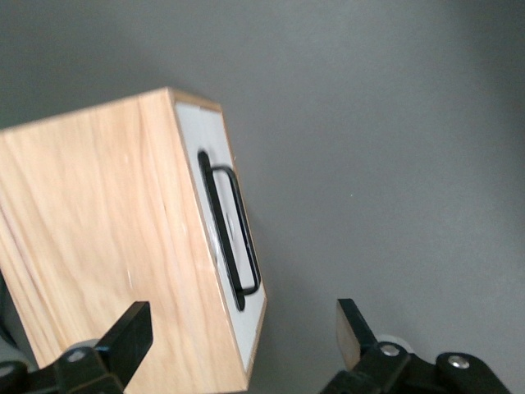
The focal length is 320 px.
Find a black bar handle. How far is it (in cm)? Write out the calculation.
Position in the image: (207, 170)
Opposite edges: (216, 166), (250, 294)
Size in the image = √((250 - 216)² + (294 - 166)²) = 132 px
Physical size ≈ 16.3 cm
Distance = focal length × physical size / size in the image = 320 × 16.3 / 132 = 39.5 cm
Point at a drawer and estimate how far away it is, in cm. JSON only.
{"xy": [110, 226], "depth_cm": 34.4}
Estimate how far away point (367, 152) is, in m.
0.50
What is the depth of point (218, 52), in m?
0.50
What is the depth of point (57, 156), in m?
0.34
